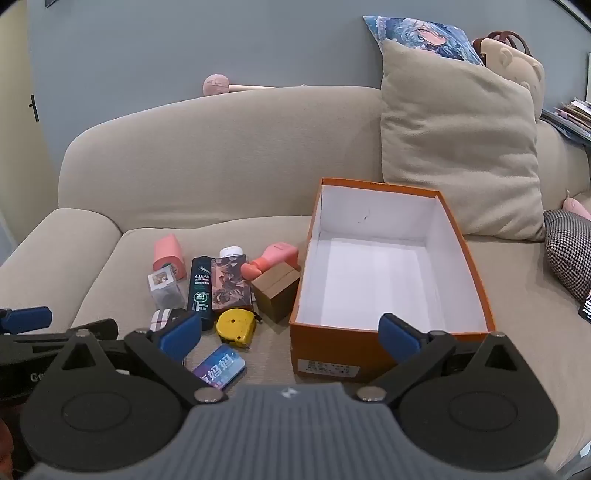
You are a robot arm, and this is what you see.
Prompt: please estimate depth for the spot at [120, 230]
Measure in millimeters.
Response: approx. 592 mm

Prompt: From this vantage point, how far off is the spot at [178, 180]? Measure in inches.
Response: approx. 21.5 in

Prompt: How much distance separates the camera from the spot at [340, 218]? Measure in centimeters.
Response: approx. 44.9 cm

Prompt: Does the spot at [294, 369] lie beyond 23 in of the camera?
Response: no

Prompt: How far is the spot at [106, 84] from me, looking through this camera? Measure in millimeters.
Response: approx. 552 mm

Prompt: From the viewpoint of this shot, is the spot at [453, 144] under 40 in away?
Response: yes

